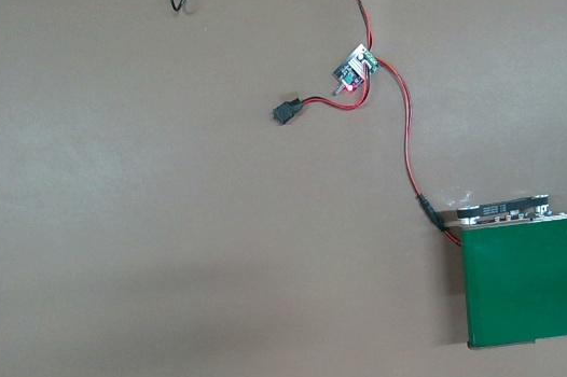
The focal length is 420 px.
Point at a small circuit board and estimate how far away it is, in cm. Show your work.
Location: (348, 73)
Endpoints: (334, 91), (371, 55)
Apparent size = √((371 − 334)² + (91 − 55)²) = 52 px
Real size ≈ 6.3 cm
Depth = focal length × real size ÷ apparent size = 420 × 6.3 ÷ 52 = 50.9 cm
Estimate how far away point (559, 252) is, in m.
0.50
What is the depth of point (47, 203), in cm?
55.8
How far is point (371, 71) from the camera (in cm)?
52.3
